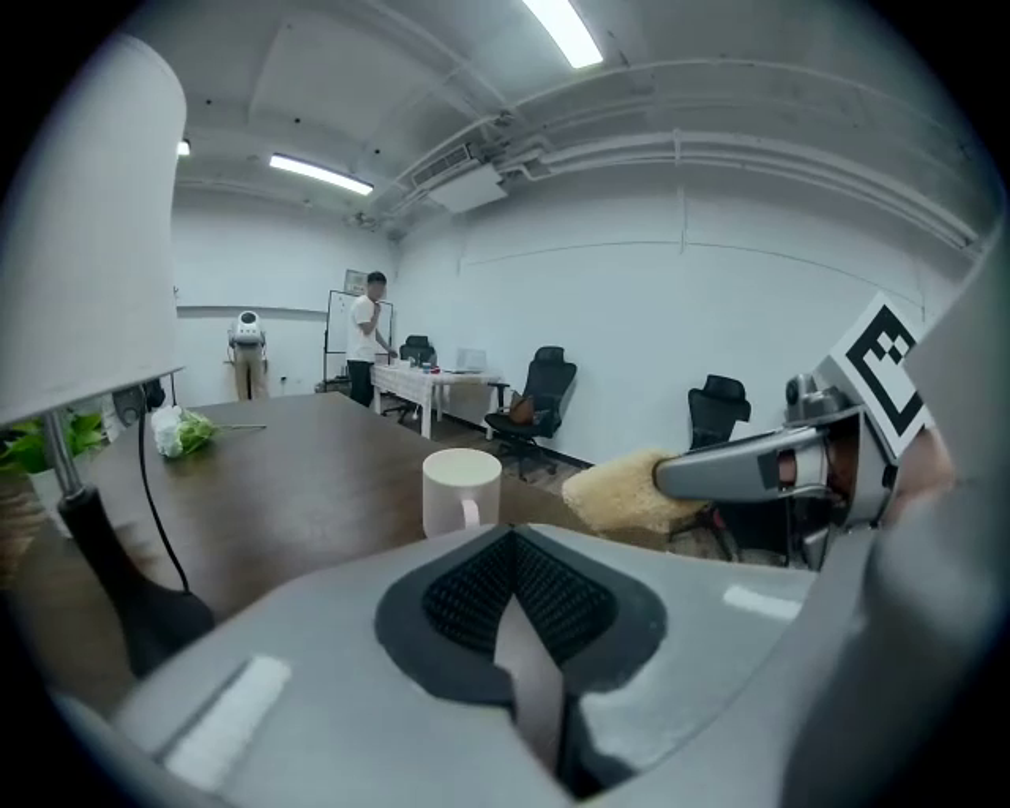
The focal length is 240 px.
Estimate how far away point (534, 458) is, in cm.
221.8
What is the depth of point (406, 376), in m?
1.937
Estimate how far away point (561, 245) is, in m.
2.108
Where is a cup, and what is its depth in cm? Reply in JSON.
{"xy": [463, 490], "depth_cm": 21.5}
